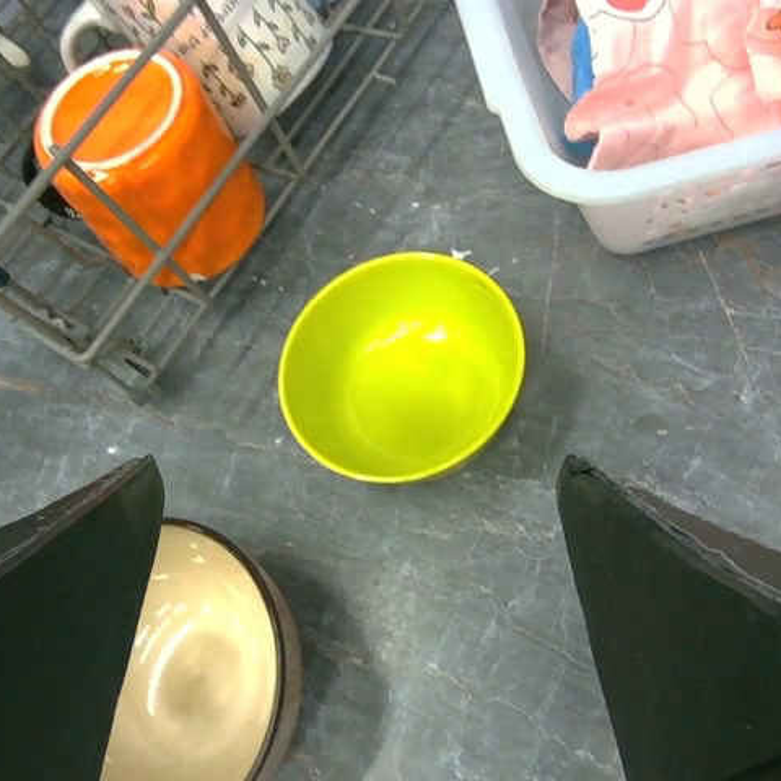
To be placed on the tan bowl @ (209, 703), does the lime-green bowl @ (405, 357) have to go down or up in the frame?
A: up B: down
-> B
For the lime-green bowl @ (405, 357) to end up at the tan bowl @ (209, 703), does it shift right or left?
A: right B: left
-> B
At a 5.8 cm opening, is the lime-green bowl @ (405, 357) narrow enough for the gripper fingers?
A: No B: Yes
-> A
